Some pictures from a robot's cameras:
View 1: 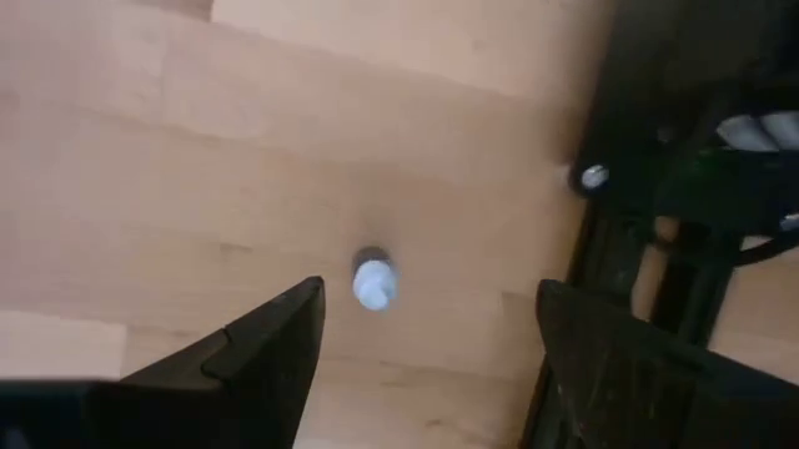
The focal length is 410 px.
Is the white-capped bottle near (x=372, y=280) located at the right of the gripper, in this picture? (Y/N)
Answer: N.
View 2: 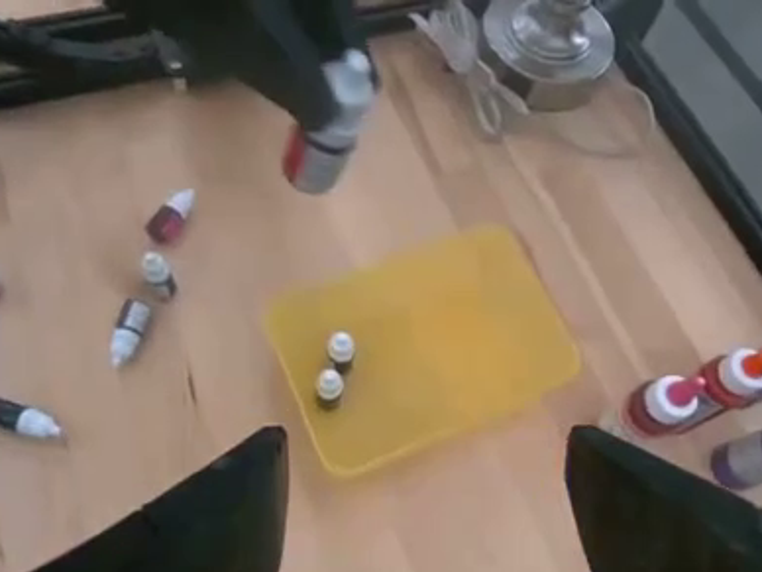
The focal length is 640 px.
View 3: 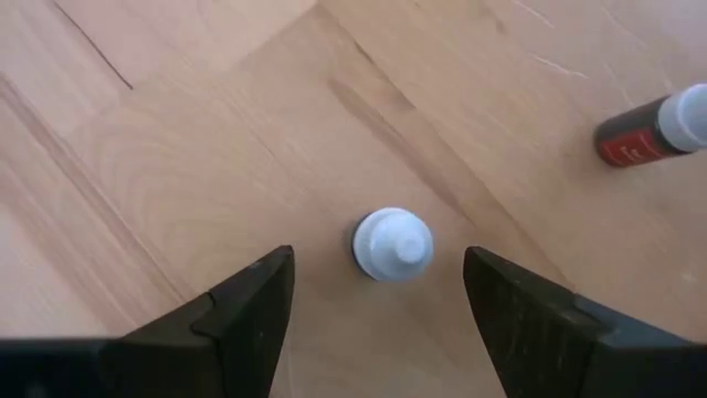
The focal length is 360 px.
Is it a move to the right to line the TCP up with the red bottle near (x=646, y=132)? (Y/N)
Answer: Y.
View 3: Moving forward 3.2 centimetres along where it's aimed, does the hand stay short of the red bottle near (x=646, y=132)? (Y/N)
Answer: N.
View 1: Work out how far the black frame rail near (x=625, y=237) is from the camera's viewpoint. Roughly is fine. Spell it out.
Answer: Nineteen centimetres.
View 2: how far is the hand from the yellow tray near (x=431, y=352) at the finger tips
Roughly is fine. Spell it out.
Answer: Thirty-eight centimetres.
